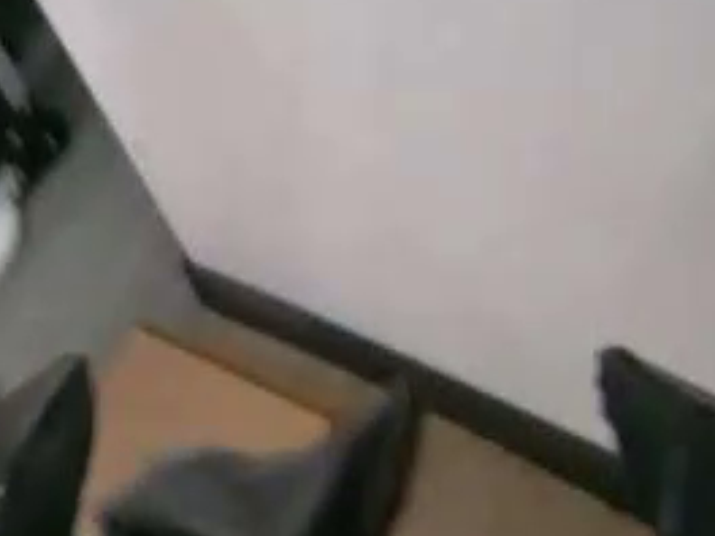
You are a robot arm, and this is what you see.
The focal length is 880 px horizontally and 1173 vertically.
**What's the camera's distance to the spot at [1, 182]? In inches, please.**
Approximately 49.4 in.

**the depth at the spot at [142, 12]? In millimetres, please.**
About 666 mm from the camera.

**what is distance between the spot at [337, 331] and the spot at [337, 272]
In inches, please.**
roughly 3.6 in

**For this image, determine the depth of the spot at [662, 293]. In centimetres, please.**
It's roughly 50.1 cm from the lens.

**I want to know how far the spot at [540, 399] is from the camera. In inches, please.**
Roughly 26.8 in.

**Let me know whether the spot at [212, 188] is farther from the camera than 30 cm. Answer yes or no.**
Yes

